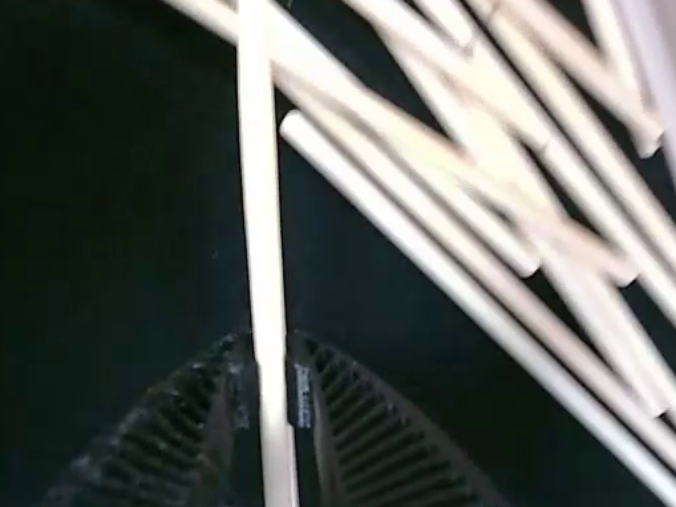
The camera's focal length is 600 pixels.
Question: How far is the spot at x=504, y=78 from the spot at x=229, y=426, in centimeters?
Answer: Around 10.3 centimeters, point to point.

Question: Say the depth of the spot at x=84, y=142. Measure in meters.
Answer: Approximately 0.136 meters.

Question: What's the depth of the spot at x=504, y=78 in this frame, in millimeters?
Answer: Estimated at 148 millimeters.

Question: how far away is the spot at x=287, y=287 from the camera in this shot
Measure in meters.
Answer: It's 0.151 meters away.

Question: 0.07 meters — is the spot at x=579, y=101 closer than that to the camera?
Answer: No

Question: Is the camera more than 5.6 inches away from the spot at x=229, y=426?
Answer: No

